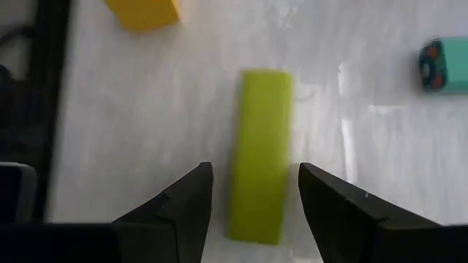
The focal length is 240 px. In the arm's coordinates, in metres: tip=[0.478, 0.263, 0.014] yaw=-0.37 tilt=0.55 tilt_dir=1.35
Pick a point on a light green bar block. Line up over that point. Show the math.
Light green bar block: pixel (262, 154)
Spot straight below the gripper: (255, 171)
Gap right in the image ≈ 0.004 m
Gap up in the image ≈ 0.007 m
Image right, in the arm's axes = (cos(yaw), sin(yaw)) = (cos(-0.37), sin(-0.37)) = (0.932, -0.362)
Image up, in the arm's axes = (-sin(yaw), cos(yaw)) = (0.362, 0.932)
Move = gap right × image right + gap up × image up = 0.004 × (0.932, -0.362) + 0.007 × (0.362, 0.932) = (0.006, 0.005) m
Goal = tip + move = (0.478, 0.263) + (0.006, 0.005) = (0.484, 0.268) m
Length of the move = √(0.006² + 0.005²) = 0.008 m
Lined up before moving (within 0.02 m)? 0.008 < 0.02, so yes
